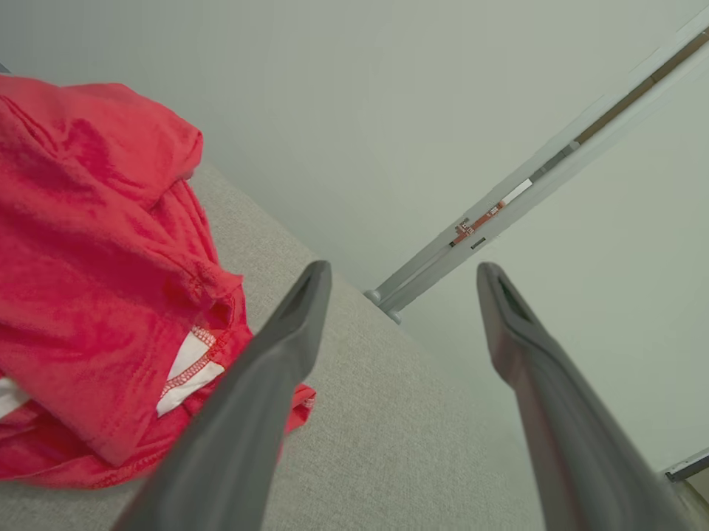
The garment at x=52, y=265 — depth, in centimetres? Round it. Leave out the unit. 18
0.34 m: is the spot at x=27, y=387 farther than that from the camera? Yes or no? No
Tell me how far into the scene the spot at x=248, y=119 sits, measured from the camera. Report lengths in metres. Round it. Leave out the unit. 0.70
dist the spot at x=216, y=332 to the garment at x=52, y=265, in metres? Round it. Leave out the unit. 0.09
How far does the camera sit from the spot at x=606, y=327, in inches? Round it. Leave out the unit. 31
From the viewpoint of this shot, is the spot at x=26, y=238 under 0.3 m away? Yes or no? Yes
